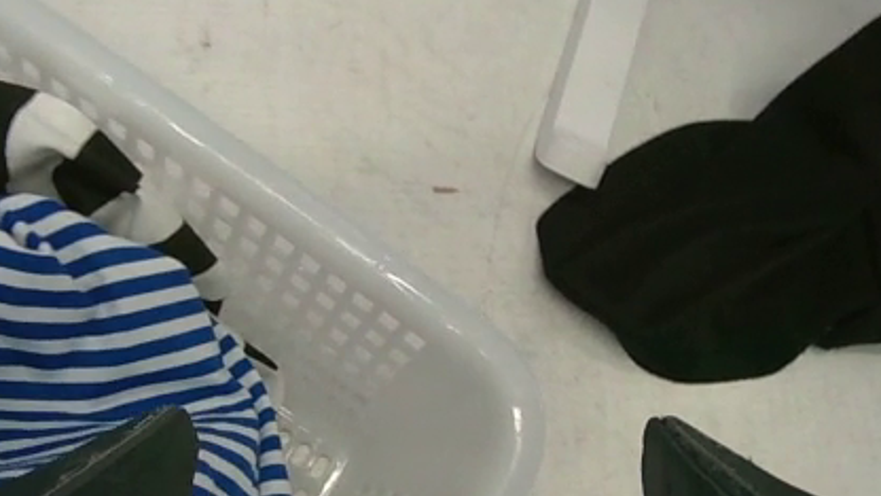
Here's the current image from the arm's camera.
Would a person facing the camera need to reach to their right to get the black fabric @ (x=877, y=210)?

no

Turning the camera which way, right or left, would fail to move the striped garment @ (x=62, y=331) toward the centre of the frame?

right

